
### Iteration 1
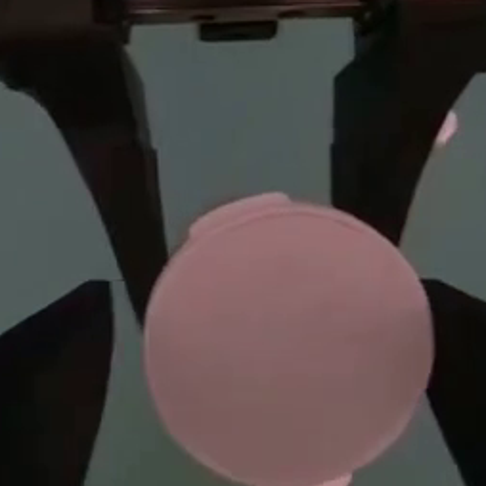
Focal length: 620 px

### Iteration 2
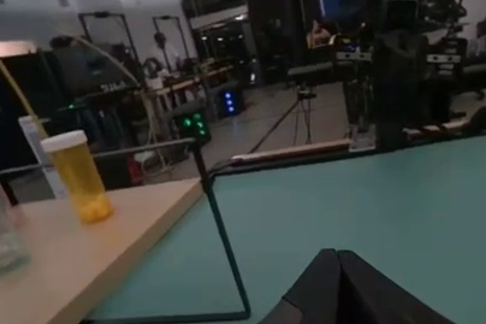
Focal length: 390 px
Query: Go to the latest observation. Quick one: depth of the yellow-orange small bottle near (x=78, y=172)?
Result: Approx. 26.5 cm.
